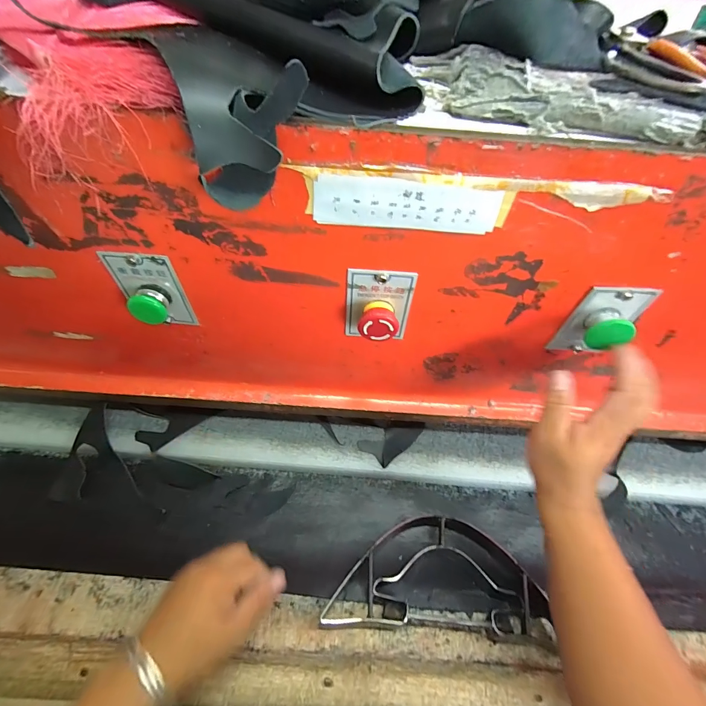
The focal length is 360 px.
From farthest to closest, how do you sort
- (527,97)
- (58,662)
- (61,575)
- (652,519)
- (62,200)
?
(652,519)
(61,575)
(58,662)
(62,200)
(527,97)

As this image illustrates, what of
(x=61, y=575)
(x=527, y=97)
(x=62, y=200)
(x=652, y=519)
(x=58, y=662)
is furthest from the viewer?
(x=652, y=519)

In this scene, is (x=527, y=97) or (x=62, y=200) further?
(x=62, y=200)

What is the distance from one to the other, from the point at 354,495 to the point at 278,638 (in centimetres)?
17.5

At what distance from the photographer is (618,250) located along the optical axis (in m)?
0.280

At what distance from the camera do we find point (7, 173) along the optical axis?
25.4cm

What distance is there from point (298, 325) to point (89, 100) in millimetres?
228

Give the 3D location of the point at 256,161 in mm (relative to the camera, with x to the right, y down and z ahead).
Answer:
(-59, -117, 220)

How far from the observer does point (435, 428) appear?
0.513m

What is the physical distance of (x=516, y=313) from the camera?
1.124ft

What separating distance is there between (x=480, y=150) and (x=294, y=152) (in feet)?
0.386

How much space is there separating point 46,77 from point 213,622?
0.398m

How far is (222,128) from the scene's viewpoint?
21.2 cm

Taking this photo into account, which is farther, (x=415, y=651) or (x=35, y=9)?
(x=415, y=651)

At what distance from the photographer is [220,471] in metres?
0.497

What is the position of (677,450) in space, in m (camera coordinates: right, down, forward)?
(0.458, 0.137, 0.506)

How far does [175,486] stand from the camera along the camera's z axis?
483 millimetres

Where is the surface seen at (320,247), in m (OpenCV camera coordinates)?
(-0.027, -0.086, 0.291)

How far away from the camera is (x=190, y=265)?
31.6 centimetres

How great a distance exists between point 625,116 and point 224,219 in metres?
0.278

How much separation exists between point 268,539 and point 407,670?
0.201 metres

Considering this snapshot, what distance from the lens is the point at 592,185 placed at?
0.238 meters

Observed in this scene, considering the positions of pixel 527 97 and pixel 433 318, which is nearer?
pixel 527 97
